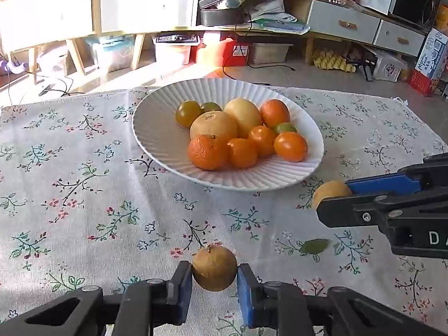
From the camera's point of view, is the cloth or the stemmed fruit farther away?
The cloth.
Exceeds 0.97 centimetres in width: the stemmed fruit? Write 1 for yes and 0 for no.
1
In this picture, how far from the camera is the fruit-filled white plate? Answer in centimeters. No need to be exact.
28 centimetres.
